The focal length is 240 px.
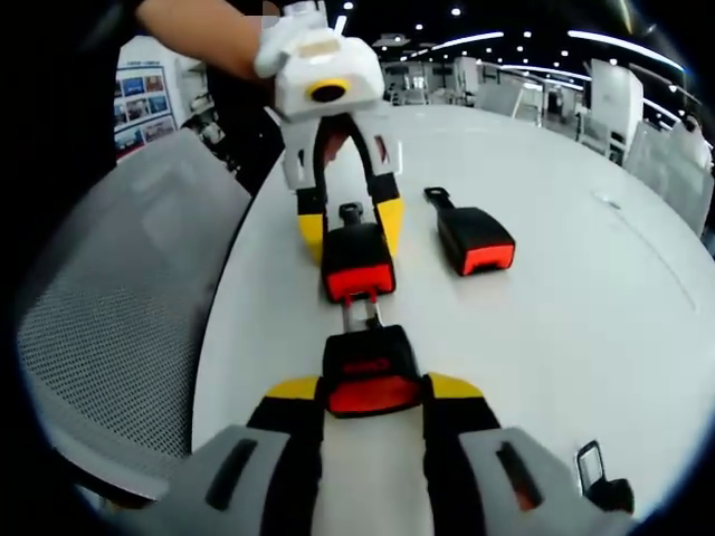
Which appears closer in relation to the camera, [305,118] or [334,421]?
[334,421]

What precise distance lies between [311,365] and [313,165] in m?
0.150

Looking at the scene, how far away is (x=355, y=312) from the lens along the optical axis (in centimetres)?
16.5

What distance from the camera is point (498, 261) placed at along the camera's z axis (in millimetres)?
161

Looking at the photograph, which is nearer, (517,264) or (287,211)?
(517,264)

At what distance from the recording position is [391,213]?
185 mm

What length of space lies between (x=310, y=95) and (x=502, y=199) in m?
0.258

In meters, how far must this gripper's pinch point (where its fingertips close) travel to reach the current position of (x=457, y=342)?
0.058

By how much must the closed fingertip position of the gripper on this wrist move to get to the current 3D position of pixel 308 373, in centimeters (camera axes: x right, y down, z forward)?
(-4.0, 0.2, 0.9)

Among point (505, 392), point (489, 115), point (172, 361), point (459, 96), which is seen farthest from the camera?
point (459, 96)

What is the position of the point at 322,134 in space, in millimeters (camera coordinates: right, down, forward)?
(-37, -116, 171)

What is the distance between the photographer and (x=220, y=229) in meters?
0.268

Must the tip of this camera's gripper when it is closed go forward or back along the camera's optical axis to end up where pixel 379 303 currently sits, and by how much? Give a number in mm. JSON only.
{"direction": "forward", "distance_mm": 43}

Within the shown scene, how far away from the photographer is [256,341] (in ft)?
0.514

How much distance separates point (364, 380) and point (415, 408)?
3.7 cm

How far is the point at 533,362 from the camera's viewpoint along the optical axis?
113mm

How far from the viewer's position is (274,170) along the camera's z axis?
480 mm

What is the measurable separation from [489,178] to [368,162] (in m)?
0.235

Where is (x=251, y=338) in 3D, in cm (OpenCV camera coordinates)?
(-8.6, 5.0, 15.8)

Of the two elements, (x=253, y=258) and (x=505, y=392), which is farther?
(x=253, y=258)

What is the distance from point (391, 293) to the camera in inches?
6.65

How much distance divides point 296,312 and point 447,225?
141 millimetres

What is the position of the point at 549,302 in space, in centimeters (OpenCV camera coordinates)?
(14.2, 2.3, 14.1)

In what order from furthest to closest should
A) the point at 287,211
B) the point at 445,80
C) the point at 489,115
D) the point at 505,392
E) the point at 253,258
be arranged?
the point at 445,80
the point at 489,115
the point at 287,211
the point at 253,258
the point at 505,392

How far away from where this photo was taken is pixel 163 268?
0.166m

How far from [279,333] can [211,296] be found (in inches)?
4.80

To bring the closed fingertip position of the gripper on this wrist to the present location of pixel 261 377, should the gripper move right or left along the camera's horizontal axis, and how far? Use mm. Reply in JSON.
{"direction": "left", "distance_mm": 73}
